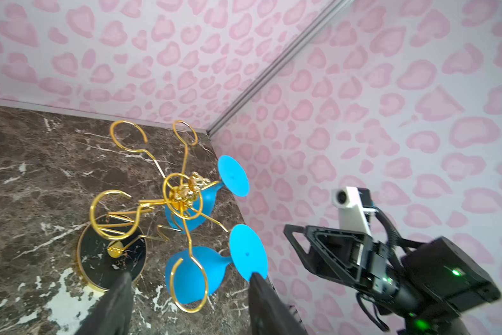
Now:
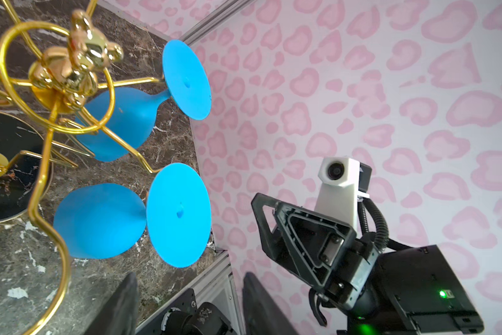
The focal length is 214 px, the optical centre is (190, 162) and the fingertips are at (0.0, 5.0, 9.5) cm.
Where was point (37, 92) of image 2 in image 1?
[173, 203]
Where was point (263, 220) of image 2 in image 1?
[297, 244]
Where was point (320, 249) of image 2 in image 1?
[348, 254]
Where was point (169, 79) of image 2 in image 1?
[223, 177]
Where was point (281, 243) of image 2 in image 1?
[317, 257]
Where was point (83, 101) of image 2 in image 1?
[191, 203]
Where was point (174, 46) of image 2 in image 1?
[223, 159]
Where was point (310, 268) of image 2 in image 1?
[344, 269]
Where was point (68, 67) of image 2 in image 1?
[188, 191]
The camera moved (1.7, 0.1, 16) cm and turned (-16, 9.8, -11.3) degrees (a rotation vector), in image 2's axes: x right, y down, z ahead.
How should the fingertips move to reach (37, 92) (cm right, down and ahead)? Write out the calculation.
Same point in image 1: (173, 203)
Lens distortion: small
Without the rotation = (173, 203) rotated by (16, -9.8, 11.3) degrees = (134, 135)
Disparity in x = 134 - 37 = 97 px
Pixels from centre = 134 - 190 = -56 px
Depth = (focal length * move right - pixels from centre * move ahead) / disparity = (214 * 1.7 - (-56) * 16) / 97 = (363.8 - (-896)) / 97 = 1259.8 / 97 = 13.0 cm
Right of the camera ≈ -9.3 cm
Down from the camera ≈ -4.0 cm
Offset = (right, down, depth) - fingertips = (-9.3, -4.0, 13.0) - (0.0, 5.0, 9.5) = (-9.3, -9.0, 3.5) cm
Between the fingers? no
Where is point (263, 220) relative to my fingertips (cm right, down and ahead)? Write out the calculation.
Same point in image 1: (297, 244)
Lens distortion: small, but non-square pixels can throw off triangulation
Depth ≈ 23.3 cm
Right of the camera ≈ 8.0 cm
Down from the camera ≈ 6.0 cm
Offset = (right, down, depth) - fingertips = (8.0, 6.0, 23.3) - (0.0, 5.0, 9.5) = (8.0, 1.0, 13.8) cm
Between the fingers? no
